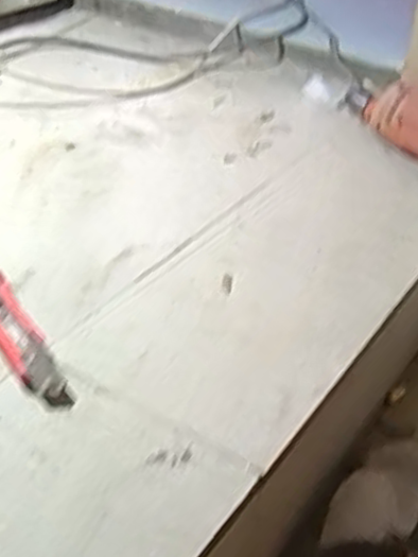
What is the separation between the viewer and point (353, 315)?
643 millimetres

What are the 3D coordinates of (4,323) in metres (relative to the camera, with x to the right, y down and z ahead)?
(-0.157, 0.034, 0.608)

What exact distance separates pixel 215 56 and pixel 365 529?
71.9 cm

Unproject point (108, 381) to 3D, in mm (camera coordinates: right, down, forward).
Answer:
(-73, 75, 580)

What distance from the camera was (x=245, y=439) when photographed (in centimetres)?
53.4

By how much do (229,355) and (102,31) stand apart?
0.78m

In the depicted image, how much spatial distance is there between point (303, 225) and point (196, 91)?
33.8 cm

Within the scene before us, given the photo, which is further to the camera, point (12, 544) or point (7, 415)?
point (7, 415)

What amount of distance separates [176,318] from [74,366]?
94mm

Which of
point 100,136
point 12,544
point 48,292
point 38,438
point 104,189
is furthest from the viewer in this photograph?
point 100,136

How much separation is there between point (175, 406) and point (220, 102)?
1.819 feet

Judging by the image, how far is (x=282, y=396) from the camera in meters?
0.57

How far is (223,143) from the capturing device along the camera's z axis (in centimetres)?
90.9

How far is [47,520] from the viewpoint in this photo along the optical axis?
1.591 feet

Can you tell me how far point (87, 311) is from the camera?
64.7cm

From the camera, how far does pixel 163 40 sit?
3.809 ft

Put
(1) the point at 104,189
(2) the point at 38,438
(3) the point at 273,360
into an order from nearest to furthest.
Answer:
(2) the point at 38,438 → (3) the point at 273,360 → (1) the point at 104,189

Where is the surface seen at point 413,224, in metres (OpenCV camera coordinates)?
(0.207, -0.055, 0.777)

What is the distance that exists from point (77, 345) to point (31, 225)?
18.1 cm

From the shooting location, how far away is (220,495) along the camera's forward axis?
50.0 centimetres

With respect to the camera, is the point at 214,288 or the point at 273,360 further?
the point at 214,288

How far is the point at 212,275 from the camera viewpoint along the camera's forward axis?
2.297 ft
